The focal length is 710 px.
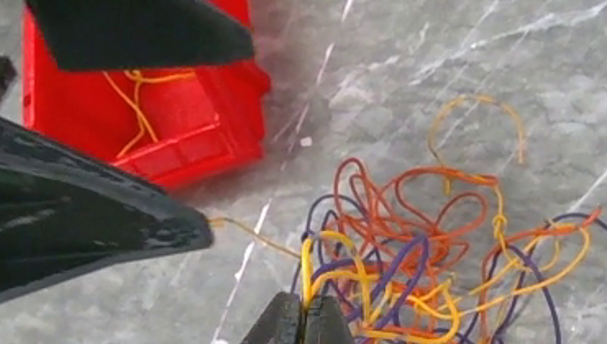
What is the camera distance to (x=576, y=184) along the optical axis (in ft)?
1.080

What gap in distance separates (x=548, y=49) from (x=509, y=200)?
80mm

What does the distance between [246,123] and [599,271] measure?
193mm

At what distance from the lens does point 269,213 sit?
40.4 cm

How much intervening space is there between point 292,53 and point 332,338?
0.337 meters

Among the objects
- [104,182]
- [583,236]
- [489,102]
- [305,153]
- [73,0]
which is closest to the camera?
[104,182]

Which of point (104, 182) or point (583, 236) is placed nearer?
point (104, 182)

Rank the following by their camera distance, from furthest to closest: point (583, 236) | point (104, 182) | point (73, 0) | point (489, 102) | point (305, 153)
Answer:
point (305, 153)
point (489, 102)
point (583, 236)
point (73, 0)
point (104, 182)

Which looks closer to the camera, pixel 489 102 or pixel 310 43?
pixel 489 102

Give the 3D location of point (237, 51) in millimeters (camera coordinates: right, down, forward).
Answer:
(-24, -43, 262)

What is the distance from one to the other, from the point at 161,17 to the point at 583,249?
208 millimetres

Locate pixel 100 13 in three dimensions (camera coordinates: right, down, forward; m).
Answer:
(-0.071, -0.055, 0.256)

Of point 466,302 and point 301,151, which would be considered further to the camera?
point 301,151

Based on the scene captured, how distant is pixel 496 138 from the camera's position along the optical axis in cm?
35.5

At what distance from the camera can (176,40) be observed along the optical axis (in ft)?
0.854

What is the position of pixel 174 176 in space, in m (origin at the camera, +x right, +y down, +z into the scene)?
(-0.072, 0.003, 0.402)

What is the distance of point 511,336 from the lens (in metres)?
0.321

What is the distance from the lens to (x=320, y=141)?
1.324 ft

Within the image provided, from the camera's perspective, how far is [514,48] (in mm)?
366

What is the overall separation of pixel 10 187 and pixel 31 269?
2.8 cm

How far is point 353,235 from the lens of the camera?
373 millimetres

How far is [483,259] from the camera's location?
13.33 inches

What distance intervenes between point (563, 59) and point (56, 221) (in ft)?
0.859
